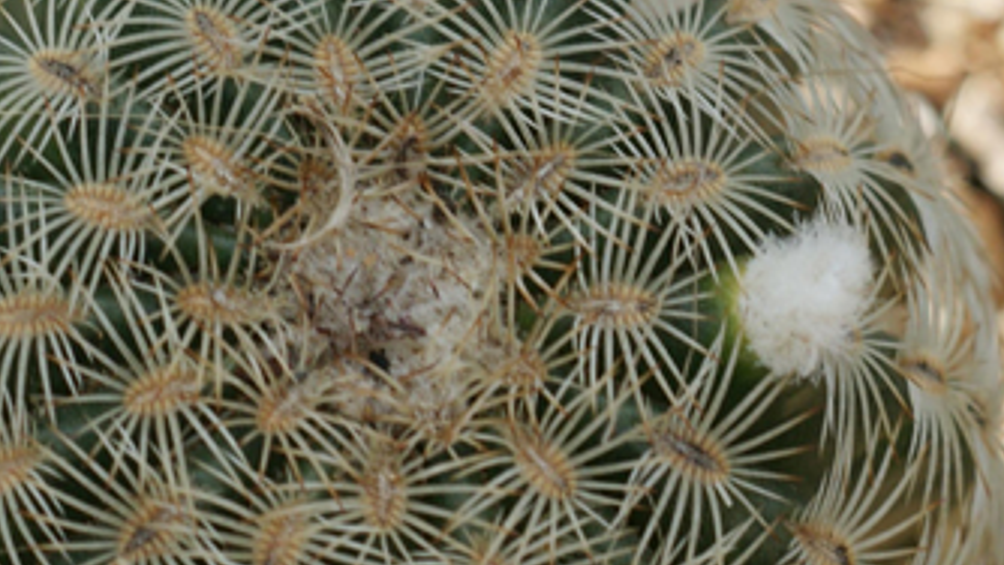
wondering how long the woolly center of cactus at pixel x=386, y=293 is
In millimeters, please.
14 mm
